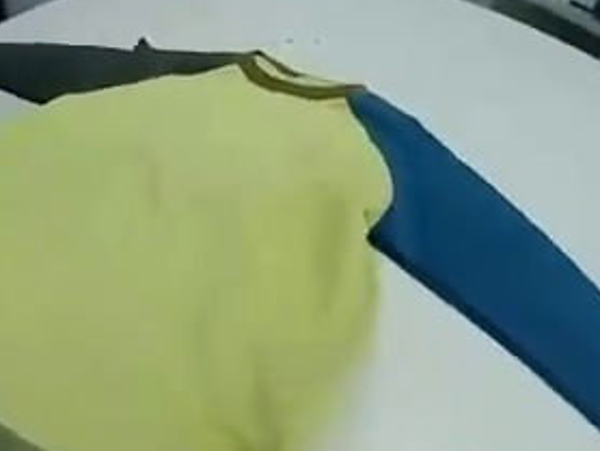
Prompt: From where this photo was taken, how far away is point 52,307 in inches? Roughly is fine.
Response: 8 in.

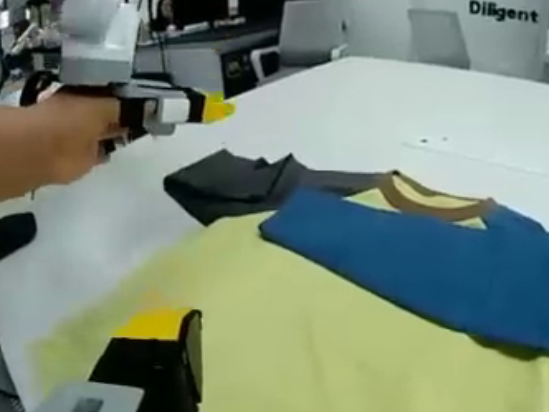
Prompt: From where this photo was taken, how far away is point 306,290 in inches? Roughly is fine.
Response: 11 in.

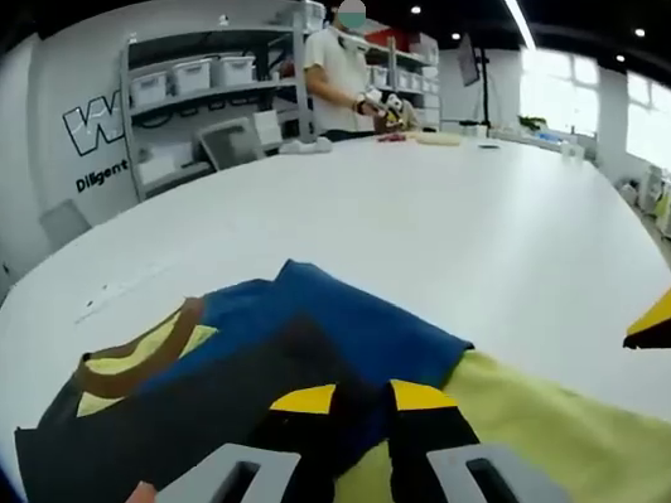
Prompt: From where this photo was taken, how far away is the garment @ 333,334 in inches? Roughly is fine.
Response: 6 in.

